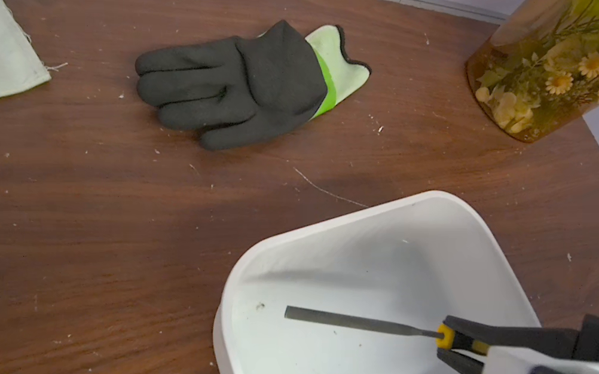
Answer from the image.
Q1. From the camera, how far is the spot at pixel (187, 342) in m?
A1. approximately 0.261 meters

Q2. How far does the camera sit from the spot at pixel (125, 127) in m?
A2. approximately 0.305 meters

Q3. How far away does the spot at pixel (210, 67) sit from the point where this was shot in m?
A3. approximately 0.341 meters

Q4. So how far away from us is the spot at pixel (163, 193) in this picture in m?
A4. approximately 0.297 meters

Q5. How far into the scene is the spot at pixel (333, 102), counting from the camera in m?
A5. approximately 0.406 meters

